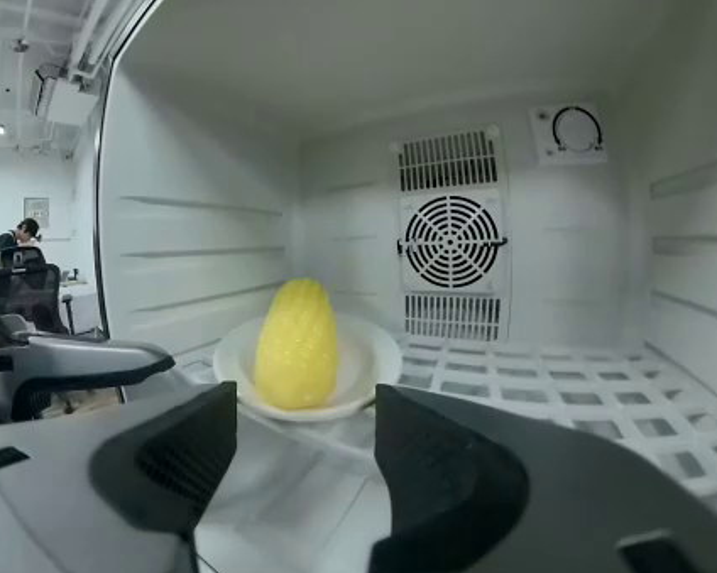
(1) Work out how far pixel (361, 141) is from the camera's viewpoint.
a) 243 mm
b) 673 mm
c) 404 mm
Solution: a
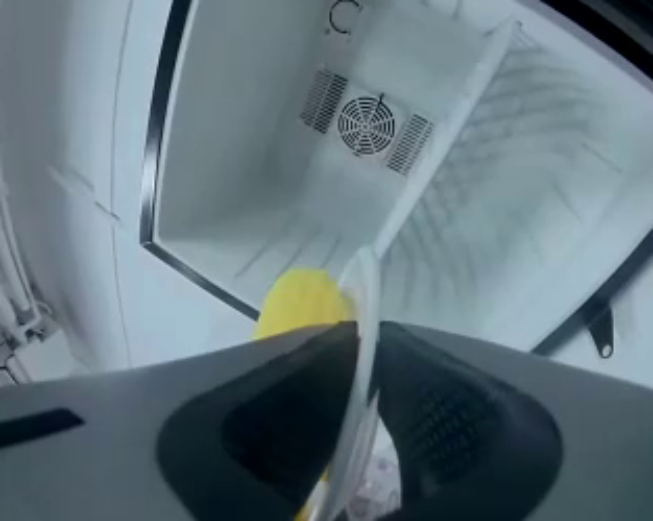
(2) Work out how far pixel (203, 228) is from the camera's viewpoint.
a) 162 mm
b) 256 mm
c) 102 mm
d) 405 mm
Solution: d
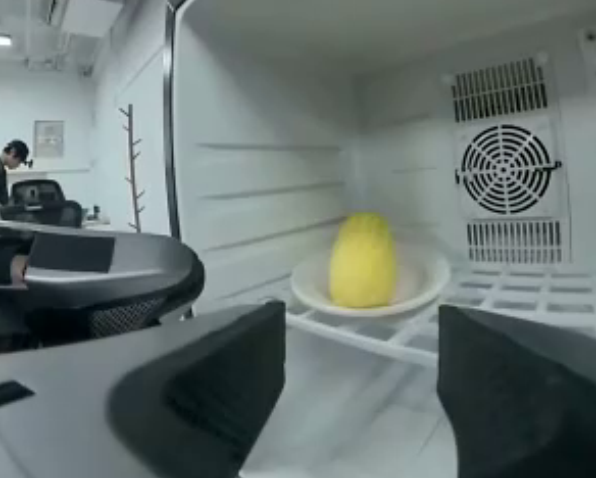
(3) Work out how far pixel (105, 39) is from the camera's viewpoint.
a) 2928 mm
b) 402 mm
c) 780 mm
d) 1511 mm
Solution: a
